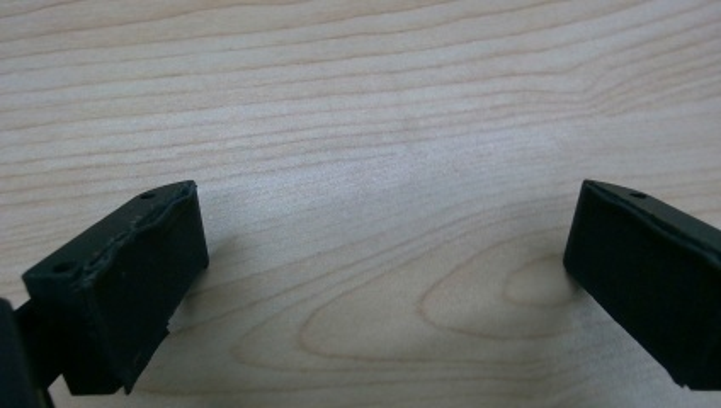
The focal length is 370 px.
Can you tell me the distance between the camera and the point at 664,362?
0.214ft

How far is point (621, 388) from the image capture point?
0.280ft

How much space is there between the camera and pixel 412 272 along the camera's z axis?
95mm

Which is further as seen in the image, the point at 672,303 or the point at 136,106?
the point at 136,106

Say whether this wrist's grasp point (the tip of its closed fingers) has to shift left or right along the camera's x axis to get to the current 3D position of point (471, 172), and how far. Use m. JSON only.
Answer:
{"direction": "right", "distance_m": 0.022}

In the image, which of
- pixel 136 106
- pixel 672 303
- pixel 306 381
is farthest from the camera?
pixel 136 106

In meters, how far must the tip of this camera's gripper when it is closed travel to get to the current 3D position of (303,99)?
0.044

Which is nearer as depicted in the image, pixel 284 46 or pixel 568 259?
pixel 568 259

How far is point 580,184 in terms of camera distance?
10.5 centimetres

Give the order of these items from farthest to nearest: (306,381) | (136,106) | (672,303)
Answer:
(136,106) > (306,381) > (672,303)

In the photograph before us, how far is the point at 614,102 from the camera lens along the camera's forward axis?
11.6 cm

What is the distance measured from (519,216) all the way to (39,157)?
136 millimetres

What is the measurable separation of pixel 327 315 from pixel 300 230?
0.91 inches

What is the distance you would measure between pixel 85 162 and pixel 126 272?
2.58 inches

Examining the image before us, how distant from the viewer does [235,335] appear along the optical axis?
3.48 inches

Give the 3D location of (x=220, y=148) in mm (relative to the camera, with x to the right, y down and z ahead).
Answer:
(-41, -16, 107)

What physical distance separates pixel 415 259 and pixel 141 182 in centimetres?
7.8

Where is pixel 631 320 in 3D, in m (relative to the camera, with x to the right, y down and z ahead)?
(0.053, 0.023, 0.071)

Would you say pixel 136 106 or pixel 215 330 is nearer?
pixel 215 330

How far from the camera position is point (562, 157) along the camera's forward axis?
0.108m

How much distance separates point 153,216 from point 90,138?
62 mm

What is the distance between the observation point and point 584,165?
0.351 ft

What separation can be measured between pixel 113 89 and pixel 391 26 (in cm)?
9.2

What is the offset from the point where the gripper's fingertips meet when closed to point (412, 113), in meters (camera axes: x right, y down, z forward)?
(0.006, -0.030, 0.001)

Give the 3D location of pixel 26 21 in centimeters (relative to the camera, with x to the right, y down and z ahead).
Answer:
(-11.2, -6.1, 12.3)

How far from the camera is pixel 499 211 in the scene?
10.1 cm

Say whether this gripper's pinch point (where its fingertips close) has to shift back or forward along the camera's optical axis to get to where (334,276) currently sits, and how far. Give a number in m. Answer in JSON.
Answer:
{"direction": "back", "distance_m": 0.018}
